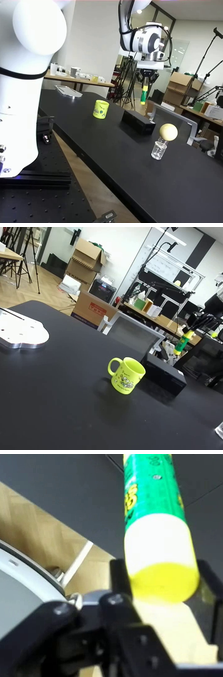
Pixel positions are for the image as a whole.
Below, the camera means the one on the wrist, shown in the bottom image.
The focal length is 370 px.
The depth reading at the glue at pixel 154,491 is seven inches.
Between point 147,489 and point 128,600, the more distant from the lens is point 147,489.
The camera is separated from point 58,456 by seventeen inches.
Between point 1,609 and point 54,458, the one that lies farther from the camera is point 1,609.
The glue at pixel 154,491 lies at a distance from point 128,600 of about three inches.
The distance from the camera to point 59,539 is sixty inches.
